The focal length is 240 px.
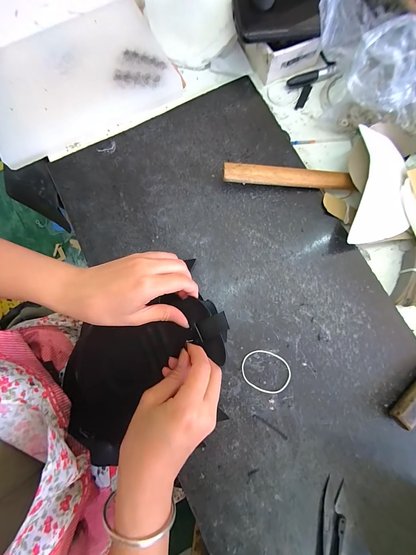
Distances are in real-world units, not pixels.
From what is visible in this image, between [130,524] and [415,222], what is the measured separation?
0.45 meters

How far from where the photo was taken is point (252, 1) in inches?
13.55

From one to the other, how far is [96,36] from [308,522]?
74.7cm

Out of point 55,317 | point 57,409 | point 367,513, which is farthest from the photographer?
point 55,317

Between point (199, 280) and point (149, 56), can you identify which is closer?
point (199, 280)

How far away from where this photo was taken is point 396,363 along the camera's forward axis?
0.30m

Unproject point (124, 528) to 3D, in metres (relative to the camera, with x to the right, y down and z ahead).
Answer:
(-0.064, 0.192, 0.182)

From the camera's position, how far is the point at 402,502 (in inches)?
10.61

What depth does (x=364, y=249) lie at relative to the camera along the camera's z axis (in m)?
0.34

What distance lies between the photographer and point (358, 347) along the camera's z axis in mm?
303

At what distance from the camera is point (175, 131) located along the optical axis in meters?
0.37

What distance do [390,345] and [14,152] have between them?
0.60 meters

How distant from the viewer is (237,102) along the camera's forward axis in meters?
0.37

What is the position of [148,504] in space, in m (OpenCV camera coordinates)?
(-0.048, 0.181, 0.189)

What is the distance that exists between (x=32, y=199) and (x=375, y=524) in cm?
71.3

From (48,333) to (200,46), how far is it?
496 mm

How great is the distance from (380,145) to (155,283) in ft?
1.10

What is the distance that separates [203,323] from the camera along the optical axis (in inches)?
10.29

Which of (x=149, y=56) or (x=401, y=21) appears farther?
(x=149, y=56)

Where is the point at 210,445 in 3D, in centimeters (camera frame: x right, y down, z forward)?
(0.3, 20.2, 28.5)

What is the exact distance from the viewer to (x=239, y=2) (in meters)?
0.34

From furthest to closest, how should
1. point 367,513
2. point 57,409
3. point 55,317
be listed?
point 55,317 → point 367,513 → point 57,409

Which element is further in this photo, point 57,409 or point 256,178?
point 256,178
